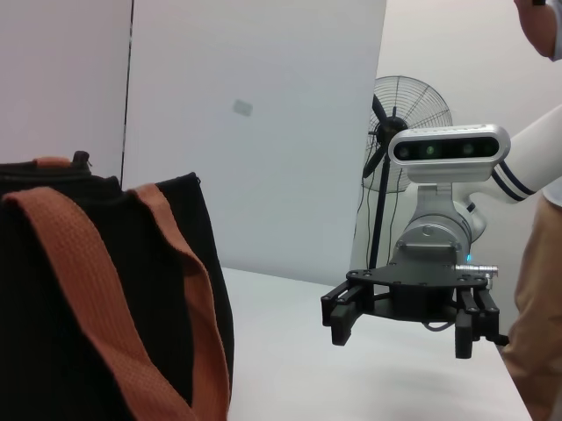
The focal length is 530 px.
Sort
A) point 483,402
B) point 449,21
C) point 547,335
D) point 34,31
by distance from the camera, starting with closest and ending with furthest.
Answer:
point 483,402
point 34,31
point 547,335
point 449,21

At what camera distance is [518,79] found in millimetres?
2069

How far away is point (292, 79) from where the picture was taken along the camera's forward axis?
32.55 inches

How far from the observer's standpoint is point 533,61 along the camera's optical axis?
2.052 metres

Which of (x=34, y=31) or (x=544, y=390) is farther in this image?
(x=544, y=390)

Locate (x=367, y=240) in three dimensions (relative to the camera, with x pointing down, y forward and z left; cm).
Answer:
(12.0, 228.6, -39.5)

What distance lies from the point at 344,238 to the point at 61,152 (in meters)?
0.444

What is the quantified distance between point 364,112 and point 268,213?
222 mm

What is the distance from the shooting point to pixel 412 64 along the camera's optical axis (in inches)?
82.85

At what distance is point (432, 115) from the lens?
2.136m

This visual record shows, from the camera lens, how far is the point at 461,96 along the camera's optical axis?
210.2 centimetres

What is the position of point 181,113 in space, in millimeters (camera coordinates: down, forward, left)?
(-161, 866, 152)

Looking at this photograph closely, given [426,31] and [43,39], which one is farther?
[426,31]

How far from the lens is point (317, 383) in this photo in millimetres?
514

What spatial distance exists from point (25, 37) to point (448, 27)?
1787 mm

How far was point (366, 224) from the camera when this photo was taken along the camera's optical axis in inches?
89.66

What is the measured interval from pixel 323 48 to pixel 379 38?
84 millimetres

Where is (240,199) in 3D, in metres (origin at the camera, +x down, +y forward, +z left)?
(-0.022, 0.879, 0.058)

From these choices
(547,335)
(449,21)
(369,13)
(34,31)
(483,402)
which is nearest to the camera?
(483,402)

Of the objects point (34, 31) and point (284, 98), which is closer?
point (34, 31)

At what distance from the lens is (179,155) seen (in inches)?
34.65

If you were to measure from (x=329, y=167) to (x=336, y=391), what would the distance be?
421mm

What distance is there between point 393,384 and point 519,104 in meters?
1.859
